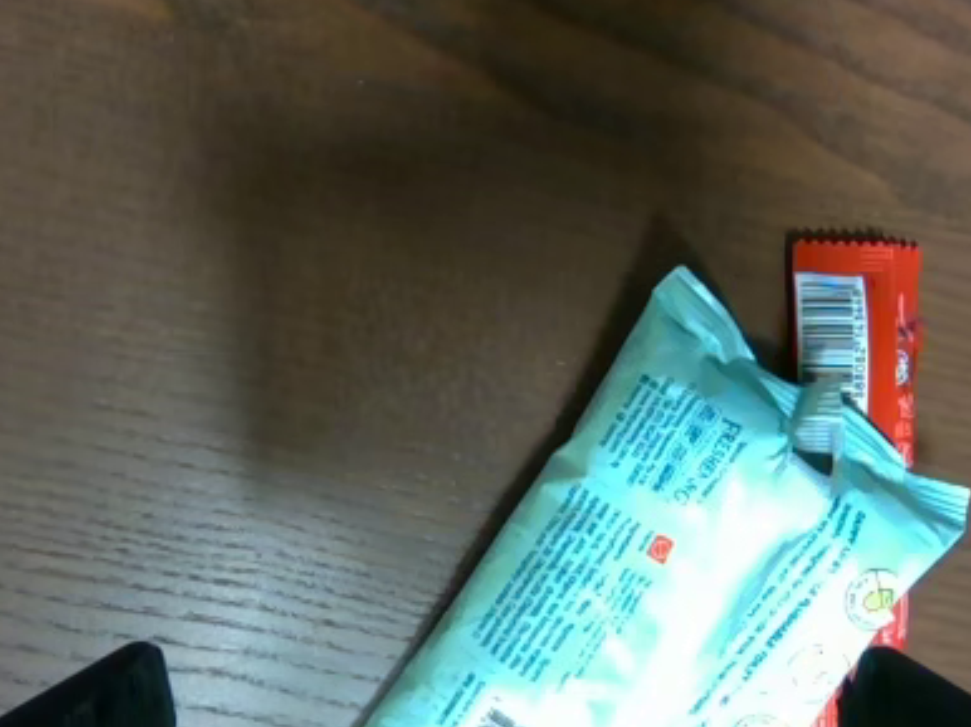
approach-axis distance from the gripper tips to the crinkled red packet near (856, 275)	107 millimeters
the teal packet near (622, 677) distance from fingertips	78 millimeters
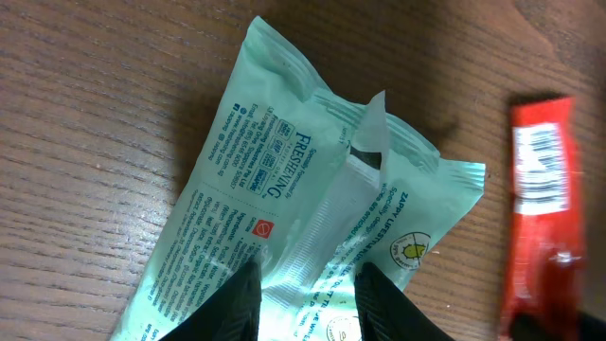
approach-axis distance from the gripper tips to the crinkled red packet near (547, 244)	26 millimeters
the teal packet near (312, 164) distance from fingertips	36 millimeters
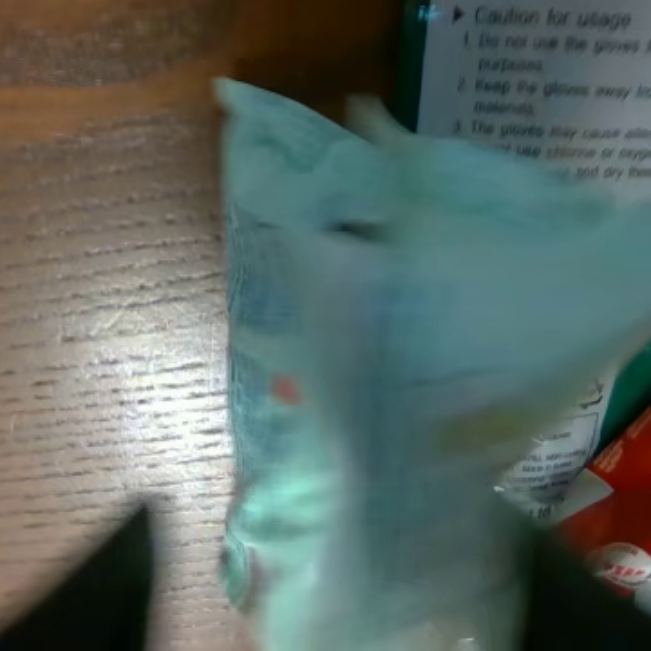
approach-axis distance from the gripper tips to the teal packet near (451, 281)	29 millimeters
